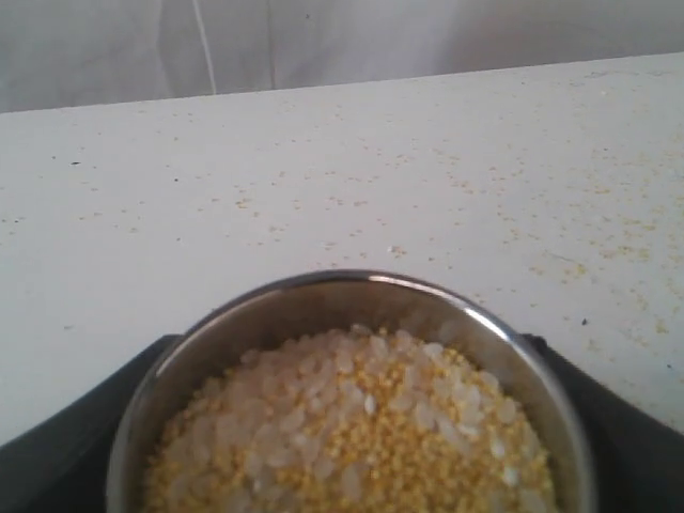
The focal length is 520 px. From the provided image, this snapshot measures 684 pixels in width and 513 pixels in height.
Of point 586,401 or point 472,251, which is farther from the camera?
point 472,251

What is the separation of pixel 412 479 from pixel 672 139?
0.309 metres

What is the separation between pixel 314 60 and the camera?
429 millimetres

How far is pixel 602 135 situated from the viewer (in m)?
0.313

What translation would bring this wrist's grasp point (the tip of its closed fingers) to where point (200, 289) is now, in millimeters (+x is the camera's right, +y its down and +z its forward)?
(-57, -10, 87)

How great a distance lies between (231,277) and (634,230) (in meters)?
0.181

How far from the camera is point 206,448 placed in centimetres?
8.2

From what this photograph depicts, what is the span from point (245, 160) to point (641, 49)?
0.385 metres

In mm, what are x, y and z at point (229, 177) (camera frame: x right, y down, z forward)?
(-57, -29, 272)

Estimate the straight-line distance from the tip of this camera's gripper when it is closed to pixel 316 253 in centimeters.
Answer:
10.8

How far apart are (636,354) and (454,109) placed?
0.653 feet

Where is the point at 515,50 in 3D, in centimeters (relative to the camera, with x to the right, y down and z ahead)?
(14.7, -15.3, 44.4)

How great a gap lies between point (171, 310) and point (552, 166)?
20.7 centimetres

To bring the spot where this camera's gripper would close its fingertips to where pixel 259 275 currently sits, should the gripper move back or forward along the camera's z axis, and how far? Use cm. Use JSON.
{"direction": "forward", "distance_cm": 9.4}

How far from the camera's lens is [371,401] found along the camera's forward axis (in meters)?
0.090

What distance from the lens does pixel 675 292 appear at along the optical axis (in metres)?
0.209

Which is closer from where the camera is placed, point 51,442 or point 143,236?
point 51,442

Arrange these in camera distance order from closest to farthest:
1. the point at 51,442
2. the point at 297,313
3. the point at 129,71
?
the point at 51,442, the point at 297,313, the point at 129,71

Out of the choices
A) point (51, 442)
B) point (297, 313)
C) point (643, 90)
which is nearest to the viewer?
point (51, 442)

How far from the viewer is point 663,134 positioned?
316 mm

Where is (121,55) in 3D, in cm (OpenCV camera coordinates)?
(-16.5, -13.4, 39.9)

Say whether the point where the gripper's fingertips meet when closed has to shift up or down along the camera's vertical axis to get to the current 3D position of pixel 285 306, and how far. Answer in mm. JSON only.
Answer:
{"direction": "up", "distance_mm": 17}

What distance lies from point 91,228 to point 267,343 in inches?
6.64

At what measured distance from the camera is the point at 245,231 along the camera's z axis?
0.237 metres

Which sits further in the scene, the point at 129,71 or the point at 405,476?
the point at 129,71

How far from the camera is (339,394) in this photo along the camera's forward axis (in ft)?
0.300

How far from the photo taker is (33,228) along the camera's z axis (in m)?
0.238
